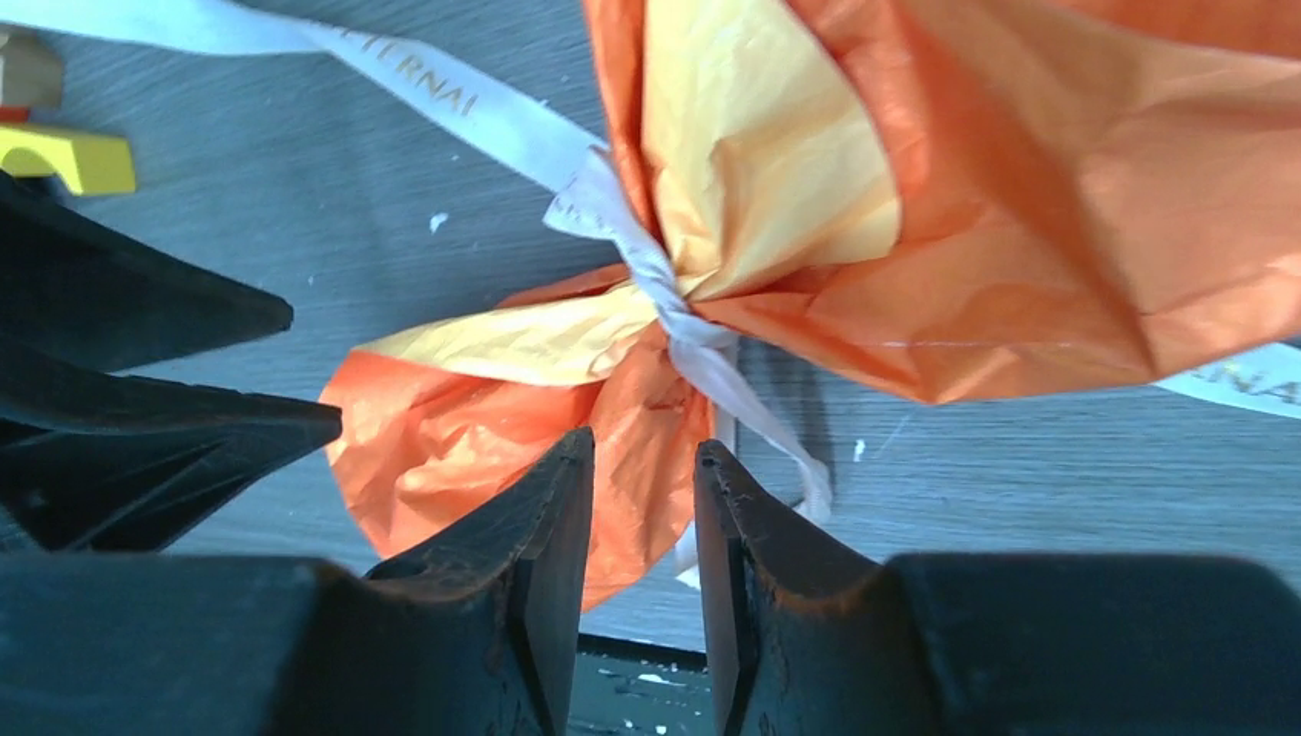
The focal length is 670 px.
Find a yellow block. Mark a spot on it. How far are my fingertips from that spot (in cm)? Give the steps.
Where the fingertips would meet: pixel (640, 445), depth ≈ 14.9 cm
Yellow block: pixel (42, 152), depth ≈ 31.3 cm
Forward = object depth − fingertip depth = 31.3 − 14.9 = 16.4 cm
Right of the fingertips ≈ -28.8 cm
Down from the fingertips ≈ -12.0 cm
Straight-line distance = √(forward² + right² + down²) = √(16.4² + (-28.8)² + (-12.0)²) = 35.2 cm
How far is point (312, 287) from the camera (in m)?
0.308
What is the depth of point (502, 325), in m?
0.198
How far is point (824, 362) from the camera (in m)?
0.159
